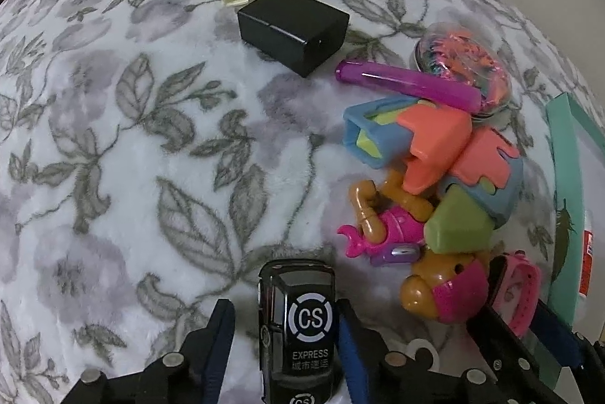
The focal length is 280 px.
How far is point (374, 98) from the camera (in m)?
0.141
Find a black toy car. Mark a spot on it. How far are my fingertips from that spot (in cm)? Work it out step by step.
Where the fingertips would meet: at (279, 308), depth ≈ 13.1 cm
Black toy car: at (298, 318), depth ≈ 10.0 cm
Forward = object depth − fingertip depth = 10.0 − 13.1 = -3.1 cm
Right of the fingertips ≈ 0.7 cm
Down from the fingertips ≈ -0.4 cm
Distance = √(forward² + right² + down²) = √((-3.1)² + 0.7² + (-0.4)²) = 3.2 cm
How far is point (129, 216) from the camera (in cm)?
12.9
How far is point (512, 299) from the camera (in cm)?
13.1
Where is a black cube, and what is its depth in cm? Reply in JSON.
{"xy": [298, 30], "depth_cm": 11.4}
